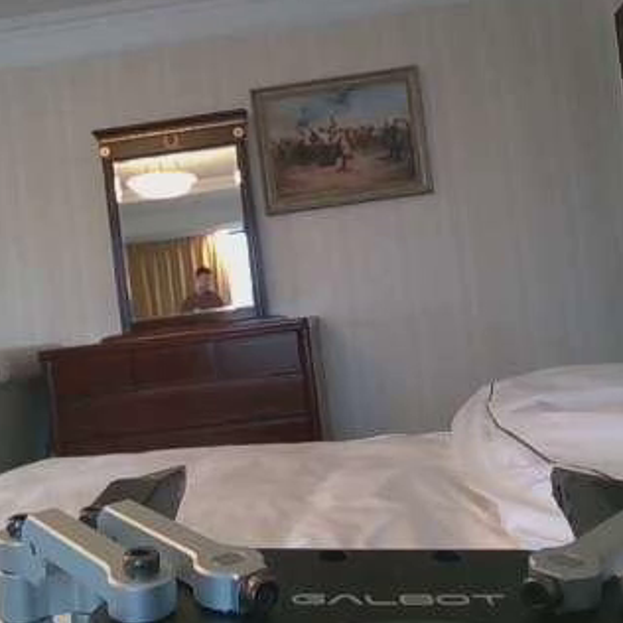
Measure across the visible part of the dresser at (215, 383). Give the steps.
Real size ≈ 109.4 cm
Edge pixels: (50, 394), (315, 377)
Size in the image = √((315 - 50)² + (394 - 377)²) = 266 px
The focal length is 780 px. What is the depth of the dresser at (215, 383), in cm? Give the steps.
Distance from the camera = focal length · real size / size in the image = 780 · 109.4 / 266 = 320.8 cm
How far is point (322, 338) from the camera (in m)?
3.48
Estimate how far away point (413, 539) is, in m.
0.86
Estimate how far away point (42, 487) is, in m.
1.43
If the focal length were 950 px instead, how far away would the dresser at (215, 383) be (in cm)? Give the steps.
Distance from the camera = focal length · real size / size in the image = 950 · 109.4 / 266 = 390.7 cm
